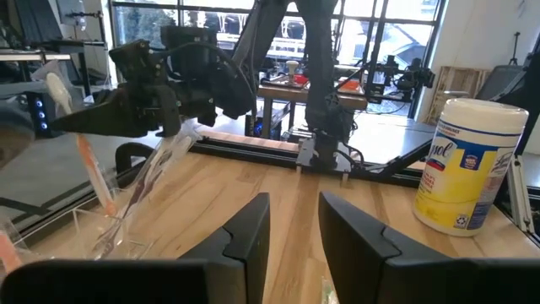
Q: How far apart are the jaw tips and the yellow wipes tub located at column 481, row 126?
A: 0.400m
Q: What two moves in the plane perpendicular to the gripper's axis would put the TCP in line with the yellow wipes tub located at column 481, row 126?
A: right 0.285m, down 0.037m
